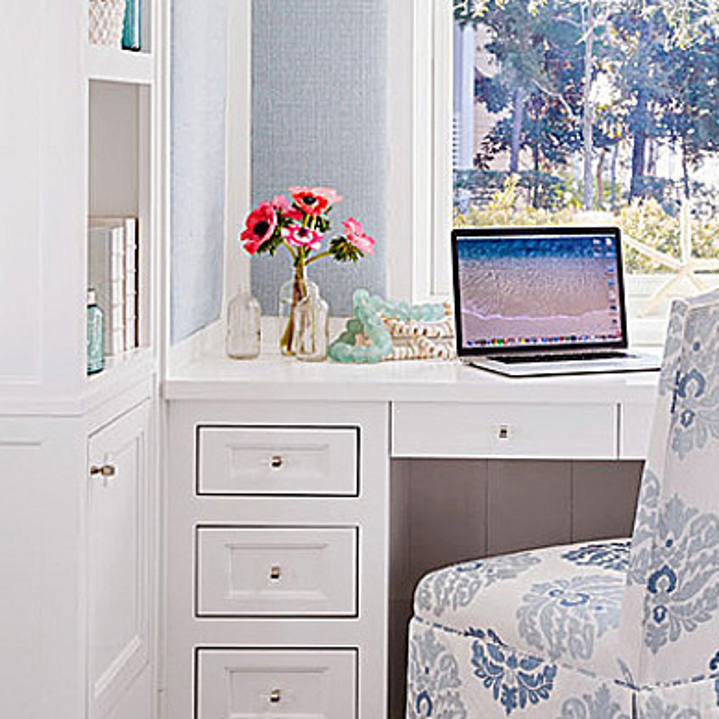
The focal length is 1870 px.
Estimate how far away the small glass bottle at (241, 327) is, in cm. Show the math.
Edges: (243, 293), (243, 360)
True size ≈ 12.6 cm
Size in the image = 360 − 293 = 67 px
Distance from the camera = focal length × true size / size in the image = 1870 × 12.6 / 67 = 351.7 cm
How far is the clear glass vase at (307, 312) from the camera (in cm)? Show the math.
Edges: (311, 279), (297, 359)
True size ≈ 15.4 cm
Size in the image = √((311 − 297)² + (359 − 279)²) = 81 px
Distance from the camera = focal length × true size / size in the image = 1870 × 15.4 / 81 = 355.5 cm
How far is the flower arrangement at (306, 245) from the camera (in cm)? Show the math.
Edges: (309, 187), (309, 359)
True size ≈ 33.1 cm
Size in the image = 359 − 187 = 172 px
Distance from the camera = focal length × true size / size in the image = 1870 × 33.1 / 172 = 359.9 cm
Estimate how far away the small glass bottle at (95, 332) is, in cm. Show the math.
Edges: (92, 289), (92, 375)
True size ≈ 13.1 cm
Size in the image = 375 − 289 = 86 px
Distance from the camera = focal length × true size / size in the image = 1870 × 13.1 / 86 = 284.8 cm
